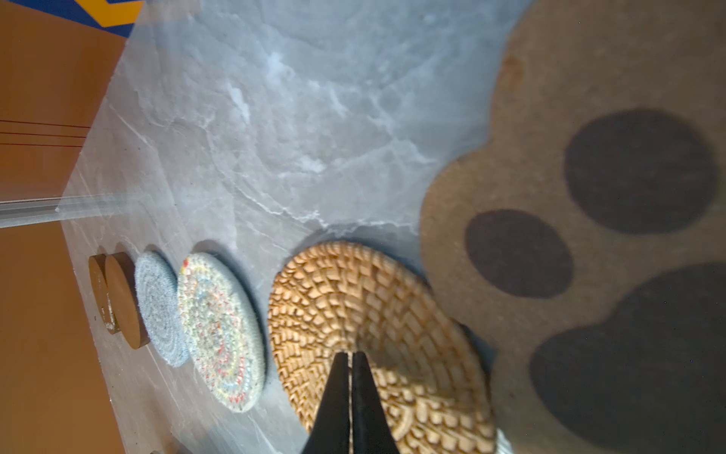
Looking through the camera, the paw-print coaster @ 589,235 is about 5.6 cm away.
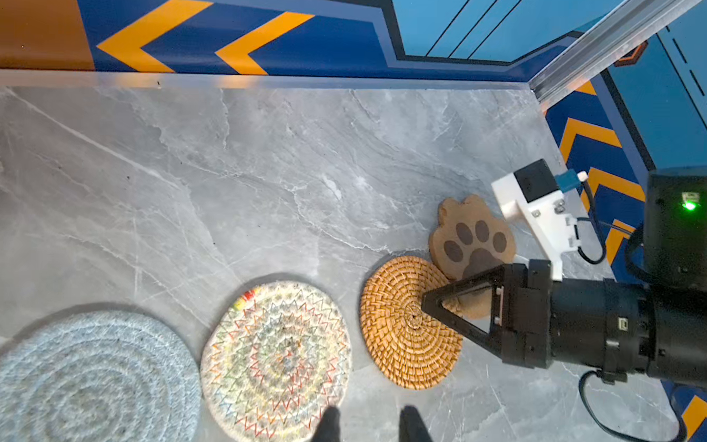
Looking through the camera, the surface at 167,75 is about 31.1 cm away.
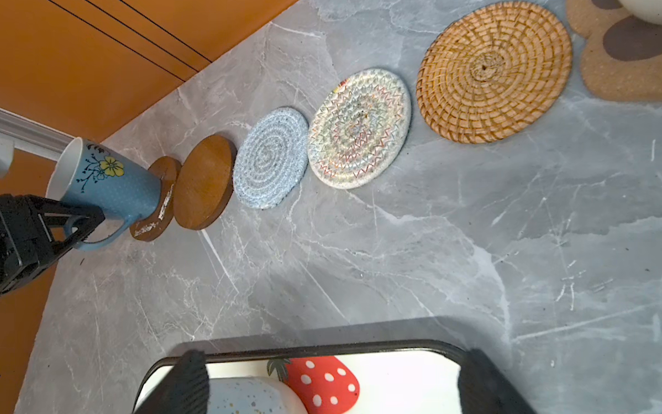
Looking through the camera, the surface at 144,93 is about 64.8 cm away.
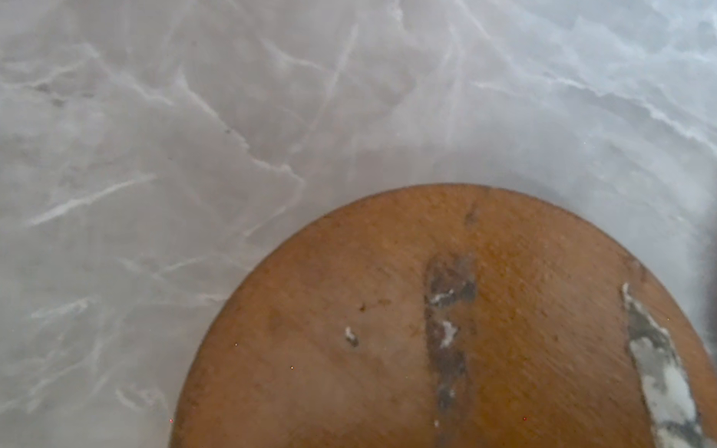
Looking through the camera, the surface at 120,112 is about 13.4 cm away.
